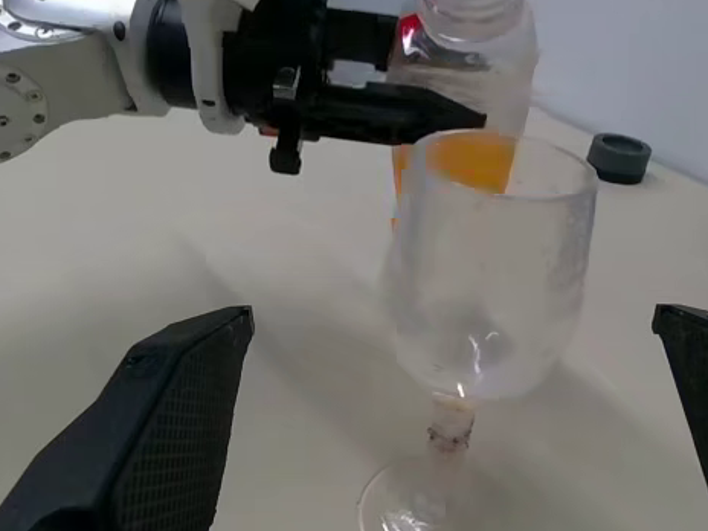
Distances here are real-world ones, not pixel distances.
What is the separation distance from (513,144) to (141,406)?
0.570 ft

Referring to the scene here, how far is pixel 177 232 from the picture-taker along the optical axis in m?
0.475

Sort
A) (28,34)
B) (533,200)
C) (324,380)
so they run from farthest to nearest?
(324,380) → (28,34) → (533,200)

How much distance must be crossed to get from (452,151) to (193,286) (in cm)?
25.9

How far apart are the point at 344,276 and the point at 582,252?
258mm

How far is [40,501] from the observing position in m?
0.058

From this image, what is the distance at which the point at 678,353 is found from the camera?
0.310 ft

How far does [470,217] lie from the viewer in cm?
18.1

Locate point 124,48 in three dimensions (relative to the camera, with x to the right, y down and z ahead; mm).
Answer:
(-101, -96, 272)

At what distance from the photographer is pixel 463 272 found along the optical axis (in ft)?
0.618

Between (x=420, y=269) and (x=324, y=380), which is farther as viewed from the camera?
(x=324, y=380)

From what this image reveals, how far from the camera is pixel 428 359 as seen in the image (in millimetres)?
209

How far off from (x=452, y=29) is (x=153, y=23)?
134mm

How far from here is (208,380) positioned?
0.083 m

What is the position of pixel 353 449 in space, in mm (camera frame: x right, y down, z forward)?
(0, 94, 306)

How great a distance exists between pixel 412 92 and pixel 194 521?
22.1 centimetres

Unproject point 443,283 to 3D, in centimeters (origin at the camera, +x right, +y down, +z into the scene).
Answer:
(2.9, 0.6, 19.4)

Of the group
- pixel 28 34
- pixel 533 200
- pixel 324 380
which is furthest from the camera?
pixel 324 380

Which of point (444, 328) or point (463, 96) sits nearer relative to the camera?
point (444, 328)

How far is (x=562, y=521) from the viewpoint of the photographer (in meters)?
0.278

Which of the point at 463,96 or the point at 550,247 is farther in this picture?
the point at 463,96

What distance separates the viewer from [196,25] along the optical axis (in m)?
0.251
